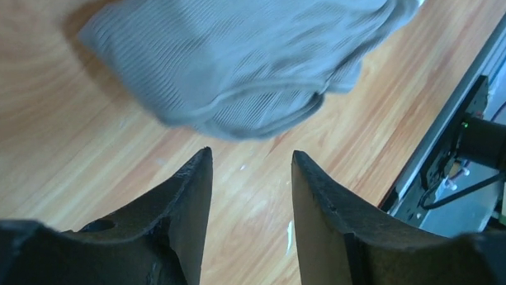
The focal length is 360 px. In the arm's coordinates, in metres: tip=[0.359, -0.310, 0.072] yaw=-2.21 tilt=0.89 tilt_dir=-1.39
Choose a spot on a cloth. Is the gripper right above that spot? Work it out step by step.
Cloth: pixel (242, 35)
Where the gripper would land: (178, 120)
Offset right in the picture ~ 0.032 m
Offset up in the picture ~ 0.045 m
Picture right, in the arm's axes = (cos(yaw), sin(yaw)) = (cos(-2.21), sin(-2.21)) = (-0.597, -0.803)
Picture up, in the arm's axes = (-sin(yaw), cos(yaw)) = (0.803, -0.597)
Move = offset right * picture right + offset up * picture up = 0.032 * (-0.597, -0.803) + 0.045 * (0.803, -0.597) = (0.017, -0.053) m
New position = tip + move = (0.359, -0.310) + (0.017, -0.053) = (0.376, -0.363) m
Length of the move = sqrt(0.017**2 + (-0.053)**2) = 0.056 m
Lined up (within 0.02 m)? 0.056 >= 0.02, so no
